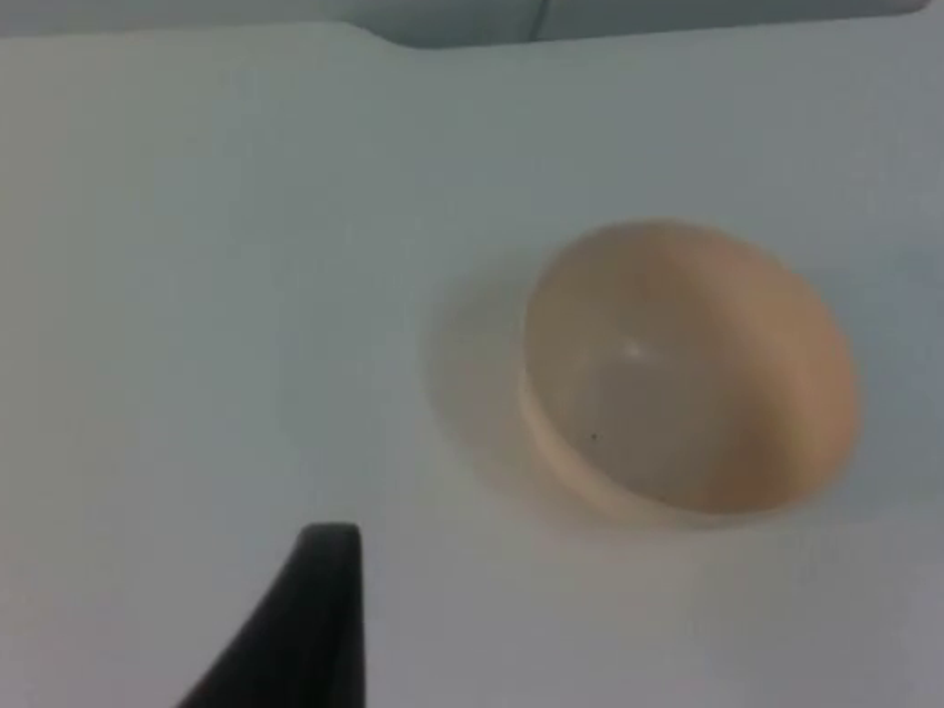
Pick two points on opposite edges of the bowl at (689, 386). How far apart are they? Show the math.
True span ≈ 14.3 cm
Edge pixels: (522, 372), (854, 372)
Apparent span = 854 − 522 = 332 px
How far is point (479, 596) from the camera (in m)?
0.47
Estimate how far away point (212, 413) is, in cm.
49.3
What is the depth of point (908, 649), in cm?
48.2
